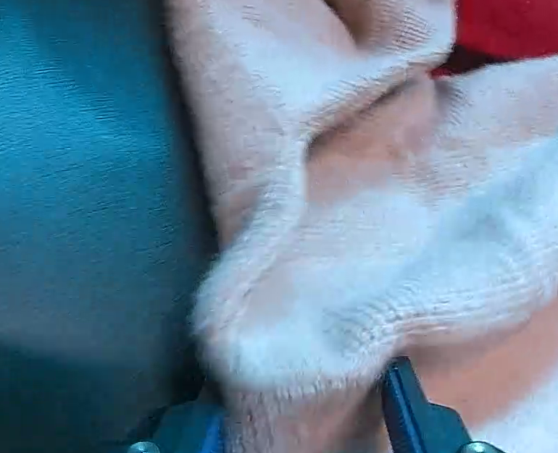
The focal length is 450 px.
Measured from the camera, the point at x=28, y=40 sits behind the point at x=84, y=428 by 1.6in.
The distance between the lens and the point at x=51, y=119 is 5.6in.
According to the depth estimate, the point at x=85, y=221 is 5.4in from the camera.
